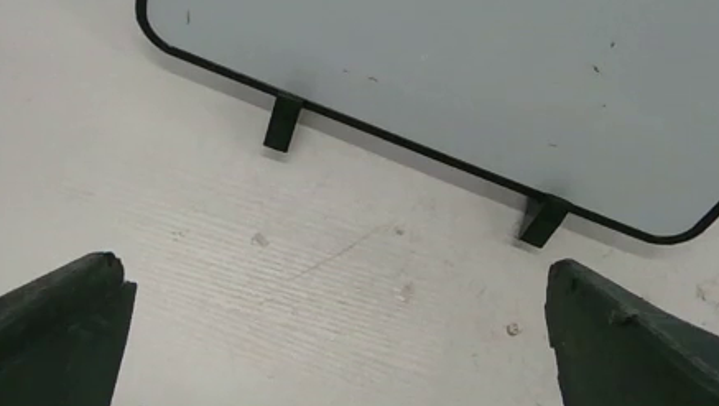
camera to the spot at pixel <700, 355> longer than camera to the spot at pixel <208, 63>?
no
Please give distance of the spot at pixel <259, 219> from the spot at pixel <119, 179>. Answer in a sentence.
The direct distance between the spot at pixel <259, 219> and the spot at pixel <119, 179> works out to 73mm.
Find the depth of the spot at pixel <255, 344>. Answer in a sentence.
The spot at pixel <255, 344> has a depth from the camera of 350mm.
